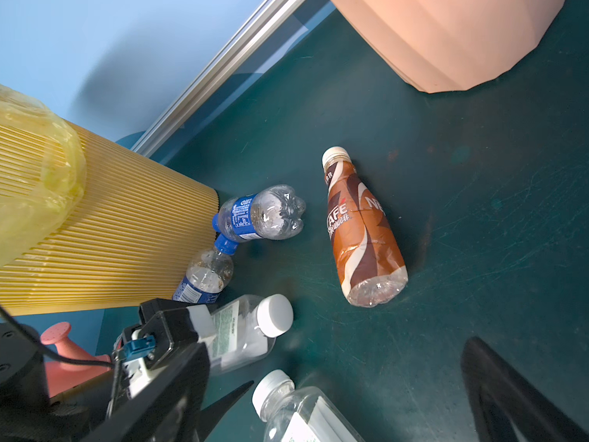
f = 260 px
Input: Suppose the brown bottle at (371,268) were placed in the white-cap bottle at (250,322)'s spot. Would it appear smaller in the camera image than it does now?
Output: Yes.
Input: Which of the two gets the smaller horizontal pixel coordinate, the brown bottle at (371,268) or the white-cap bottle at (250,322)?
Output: The white-cap bottle.
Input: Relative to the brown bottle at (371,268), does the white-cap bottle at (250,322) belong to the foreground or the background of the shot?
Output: The background.
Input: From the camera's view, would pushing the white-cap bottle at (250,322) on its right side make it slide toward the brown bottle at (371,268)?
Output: No.
